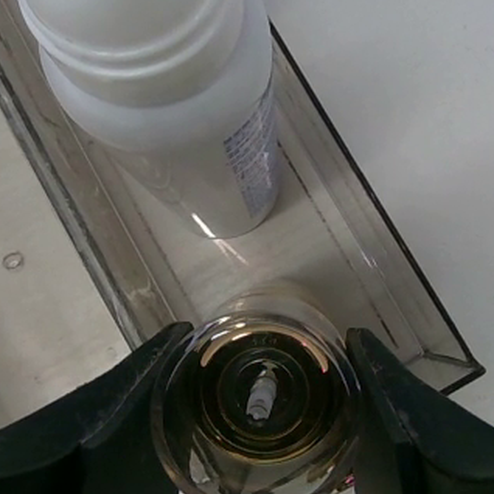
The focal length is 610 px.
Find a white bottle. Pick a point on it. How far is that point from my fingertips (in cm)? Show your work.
Where the fingertips would meet: pixel (270, 339), depth ≈ 14.9 cm
White bottle: pixel (142, 10), depth ≈ 8.2 cm
Forward = object depth - fingertip depth = 8.2 - 14.9 = -6.7 cm
Right of the fingertips ≈ -1.5 cm
Down from the fingertips ≈ -5.2 cm
Distance = sqrt(forward^2 + right^2 + down^2) = sqrt((-6.7)^2 + (-1.5)^2 + (-5.2)^2) = 8.6 cm
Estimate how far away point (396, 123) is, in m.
0.233
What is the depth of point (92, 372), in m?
0.225
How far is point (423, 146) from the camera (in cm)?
23.3
